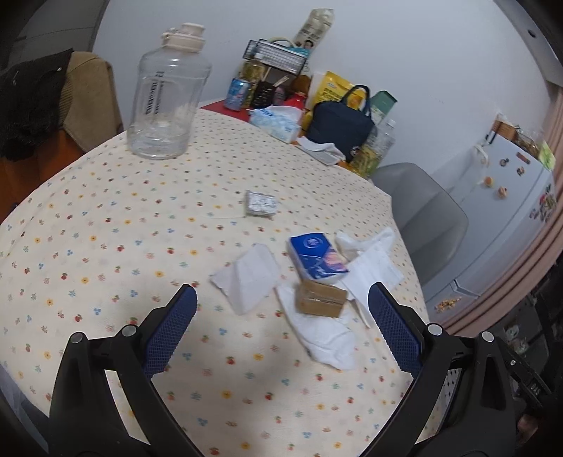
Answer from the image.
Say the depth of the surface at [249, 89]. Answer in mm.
Roughly 630 mm.

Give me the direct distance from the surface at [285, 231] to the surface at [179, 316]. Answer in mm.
Roughly 232 mm.

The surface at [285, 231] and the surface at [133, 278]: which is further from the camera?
The surface at [285, 231].

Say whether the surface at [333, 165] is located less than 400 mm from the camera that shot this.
No.

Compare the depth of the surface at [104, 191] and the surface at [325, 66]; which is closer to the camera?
The surface at [104, 191].

